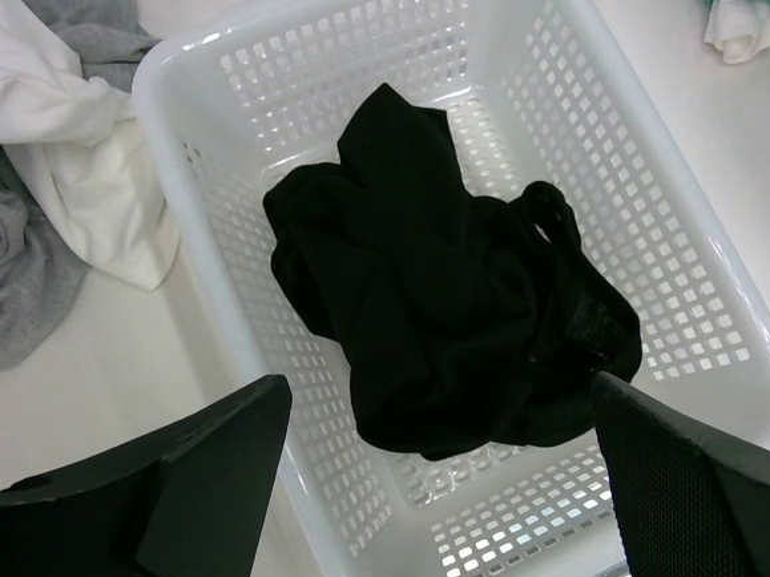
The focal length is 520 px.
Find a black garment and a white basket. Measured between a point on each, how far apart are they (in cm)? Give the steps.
Black garment: at (474, 325), depth ≈ 27.5 cm
White basket: at (454, 545), depth ≈ 29.6 cm
Offset in the image plane ≈ 12.7 cm
Depth offset = 29.6 − 27.5 = 2.1 cm
Straight-line distance = √(offset in the image plane² + depth offset²) = √(12.7² + 2.1²) = 12.9 cm
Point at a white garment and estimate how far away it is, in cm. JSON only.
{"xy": [742, 27], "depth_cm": 38.9}
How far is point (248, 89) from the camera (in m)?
0.32
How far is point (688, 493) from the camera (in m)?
0.09
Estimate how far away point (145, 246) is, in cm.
35.0
